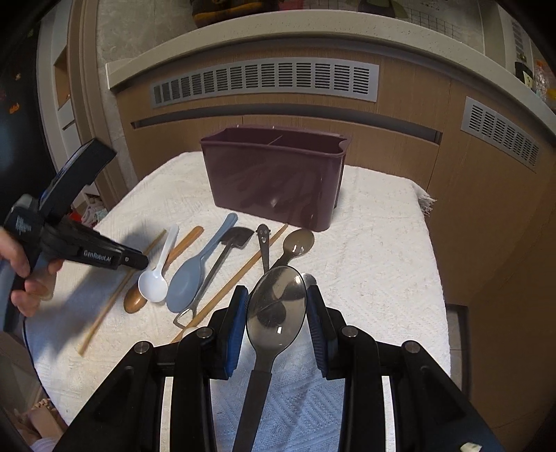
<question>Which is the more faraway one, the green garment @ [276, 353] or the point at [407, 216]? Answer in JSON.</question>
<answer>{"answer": null}</answer>
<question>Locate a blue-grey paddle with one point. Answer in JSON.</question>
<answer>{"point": [186, 282]}</answer>
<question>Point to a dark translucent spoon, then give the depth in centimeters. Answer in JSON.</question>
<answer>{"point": [276, 298], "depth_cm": 11.5}</answer>
